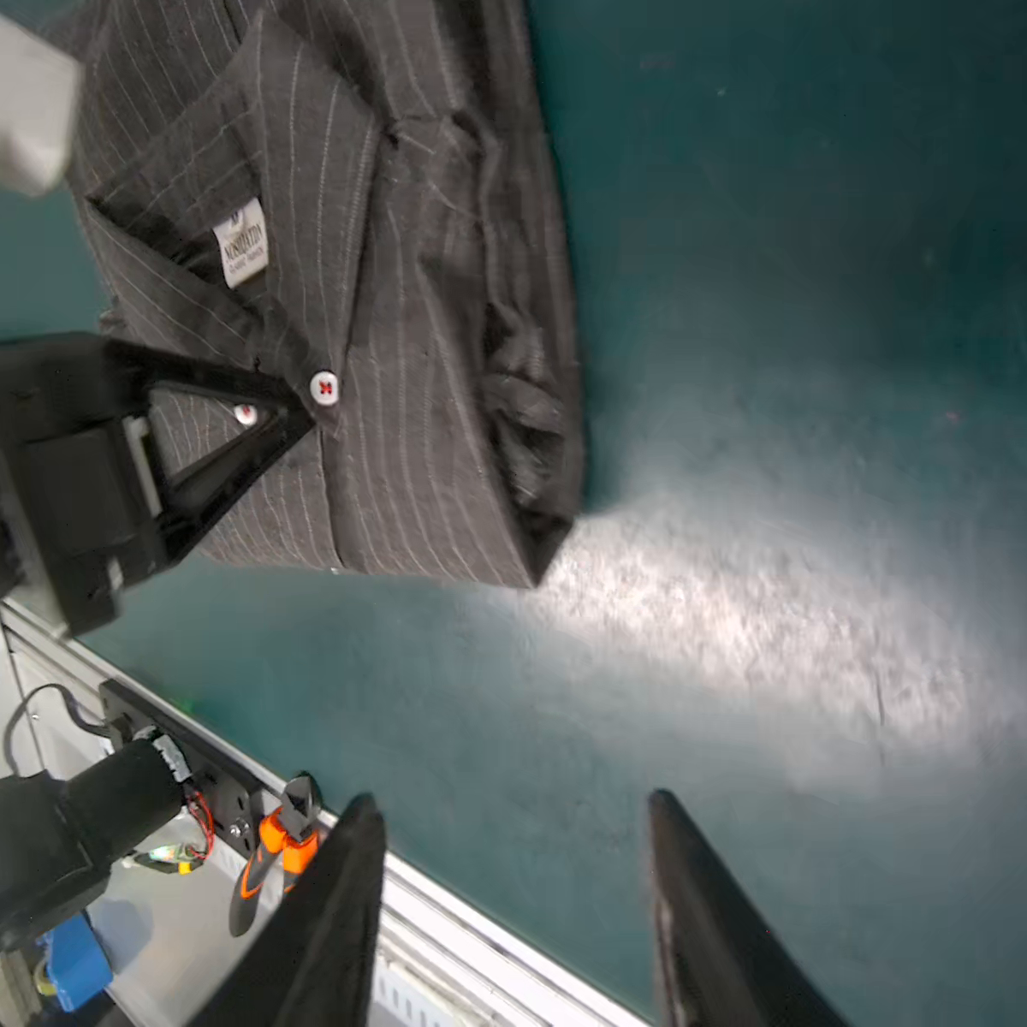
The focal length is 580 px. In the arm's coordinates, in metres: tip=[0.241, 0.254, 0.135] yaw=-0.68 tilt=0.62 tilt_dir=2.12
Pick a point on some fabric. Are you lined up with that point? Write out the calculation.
Fabric: at (354, 112)
Where the gripper would land, going straight down: (691, 573)
Error right in the picture ~ -0.102 m
Error up in the picture ~ 0.134 m
Picture right, in the arm's axes = (cos(yaw), sin(yaw)) = (cos(-0.68), sin(-0.68)) = (0.778, -0.629)
Picture up, in the arm's axes = (-sin(yaw), cos(yaw)) = (0.629, 0.778)
Move = error right * picture right + error up * picture up = -0.102 * (0.778, -0.629) + 0.134 * (0.629, 0.778) = (0.005, 0.168) m
Goal = tip + move = (0.241, 0.254) + (0.005, 0.168) = (0.246, 0.422) m
Distance to move = sqrt(0.005**2 + 0.168**2) = 0.168 m
Lined up (within 0.02 m)? 0.168 >= 0.02, so no
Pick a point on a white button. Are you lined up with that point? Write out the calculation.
White button: at (325, 387)
Where the gripper would land, going straight down: (691, 573)
Error right in the picture ~ -0.124 m
Error up in the picture ~ 0.055 m
Picture right, in the arm's axes = (cos(yaw), sin(yaw)) = (cos(-0.68), sin(-0.68)) = (0.778, -0.629)
Picture up, in the arm's axes = (-sin(yaw), cos(yaw)) = (0.629, 0.778)
Move = error right * picture right + error up * picture up = -0.124 * (0.778, -0.629) + 0.055 * (0.629, 0.778) = (-0.062, 0.121) m
Goal = tip + move = (0.241, 0.254) + (-0.062, 0.121) = (0.179, 0.375) m
Distance to move = sqrt((-0.062)**2 + 0.121**2) = 0.136 m
Lined up (within 0.02 m)? 0.136 >= 0.02, so no
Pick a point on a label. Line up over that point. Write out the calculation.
Label: at (240, 233)
Where the gripper would land, going straight down: (691, 573)
Error right in the picture ~ -0.173 m
Error up in the picture ~ 0.108 m
Picture right, in the arm's axes = (cos(yaw), sin(yaw)) = (cos(-0.68), sin(-0.68)) = (0.778, -0.629)
Picture up, in the arm's axes = (-sin(yaw), cos(yaw)) = (0.629, 0.778)
Move = error right * picture right + error up * picture up = -0.173 * (0.778, -0.629) + 0.108 * (0.629, 0.778) = (-0.067, 0.193) m
Goal = tip + move = (0.241, 0.254) + (-0.067, 0.193) = (0.174, 0.447) m
Distance to move = sqrt((-0.067)**2 + 0.193**2) = 0.204 m
Lined up before the move (within 0.02 m)? 0.204 >= 0.02, so no
